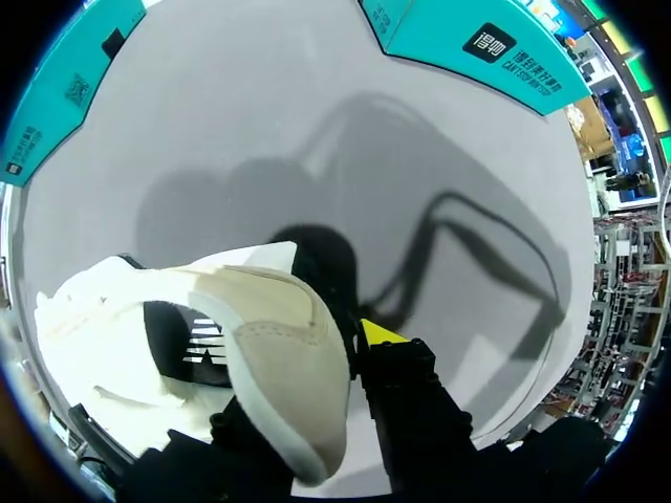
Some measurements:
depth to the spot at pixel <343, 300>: 0.158 m
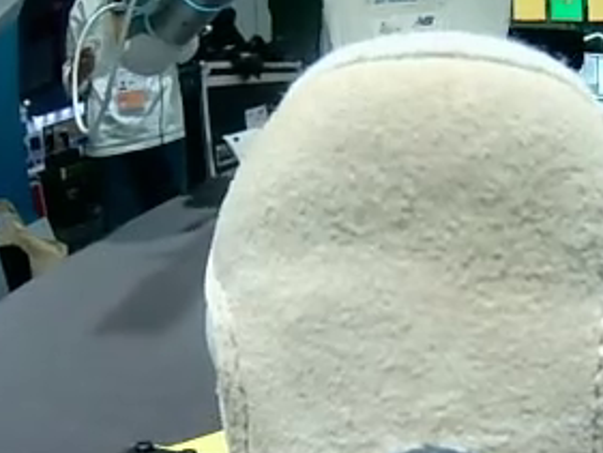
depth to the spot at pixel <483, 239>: 0.055 m
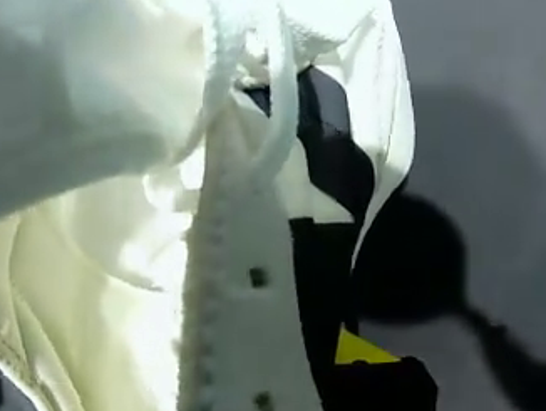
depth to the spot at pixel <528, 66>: 0.149 m
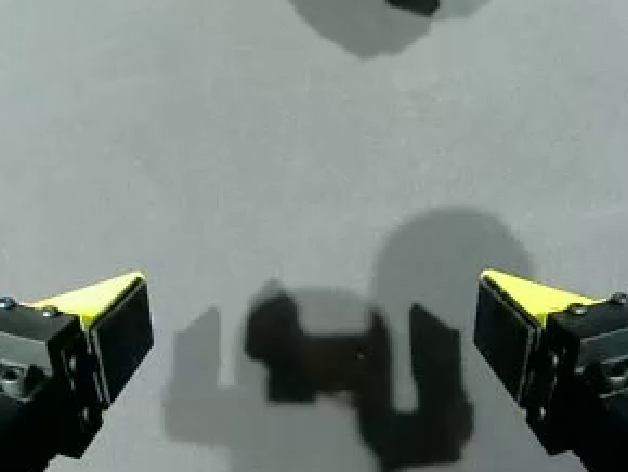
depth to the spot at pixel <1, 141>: 0.242 m
